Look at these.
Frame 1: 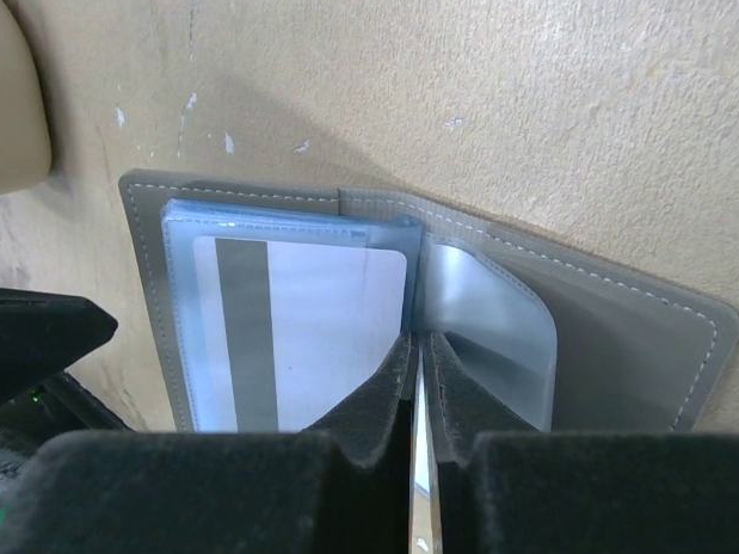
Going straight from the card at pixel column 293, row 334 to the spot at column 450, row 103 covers 0.072m.
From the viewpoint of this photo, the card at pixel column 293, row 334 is 0.143m away.
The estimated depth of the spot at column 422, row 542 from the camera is 0.104m.
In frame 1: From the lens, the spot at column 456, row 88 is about 0.120m away.
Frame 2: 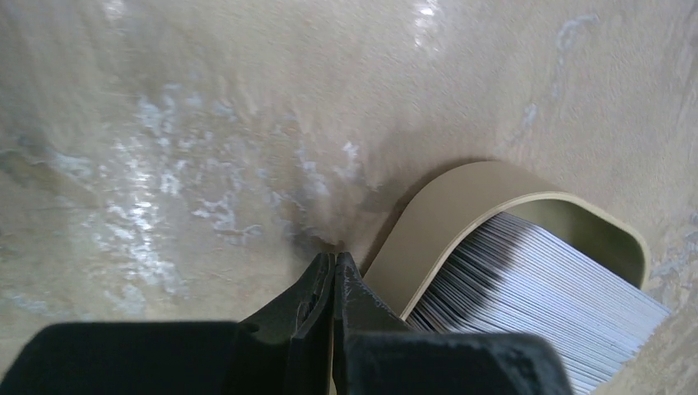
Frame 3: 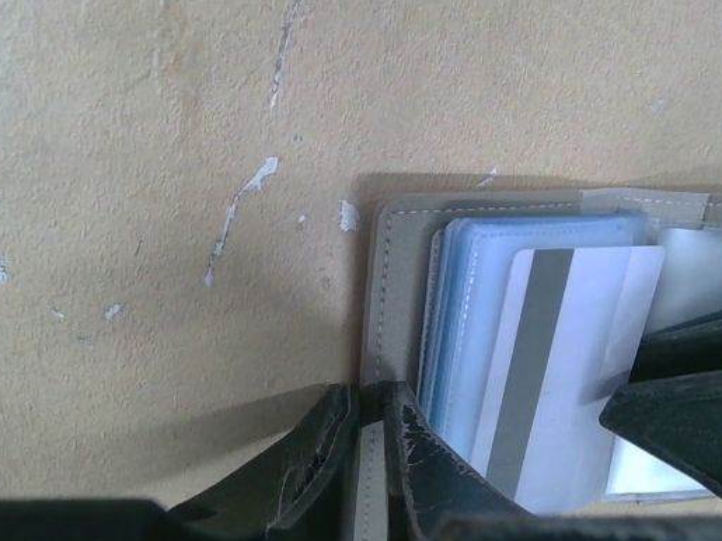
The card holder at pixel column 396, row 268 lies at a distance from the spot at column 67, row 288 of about 0.069m.
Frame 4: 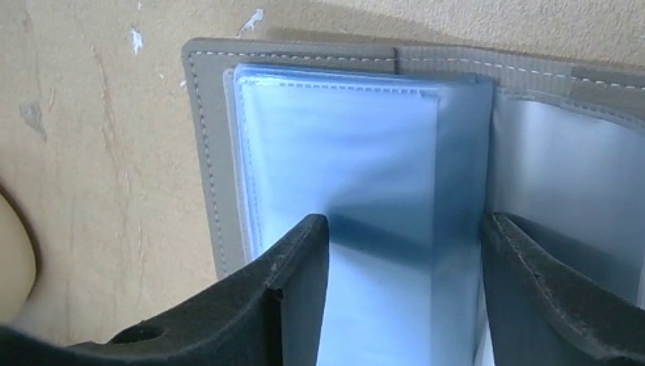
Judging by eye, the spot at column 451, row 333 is 0.154m from the camera.
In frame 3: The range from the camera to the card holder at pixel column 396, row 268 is 0.143m.
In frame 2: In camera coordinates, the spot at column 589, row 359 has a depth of 0.143m.
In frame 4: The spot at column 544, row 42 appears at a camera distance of 0.122m.
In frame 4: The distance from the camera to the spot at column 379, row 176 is 0.139m.
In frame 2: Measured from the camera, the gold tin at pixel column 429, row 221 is 0.136m away.
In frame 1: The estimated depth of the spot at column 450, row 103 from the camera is 0.122m.
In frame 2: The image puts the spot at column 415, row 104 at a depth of 0.136m.
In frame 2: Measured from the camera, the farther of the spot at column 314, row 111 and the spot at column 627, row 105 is the spot at column 627, row 105.
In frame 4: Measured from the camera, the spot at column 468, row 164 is 0.133m away.
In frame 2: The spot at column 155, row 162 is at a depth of 0.124m.
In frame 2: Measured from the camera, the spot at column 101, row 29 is 0.105m away.
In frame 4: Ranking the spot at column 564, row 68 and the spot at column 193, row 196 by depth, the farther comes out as the spot at column 193, row 196.
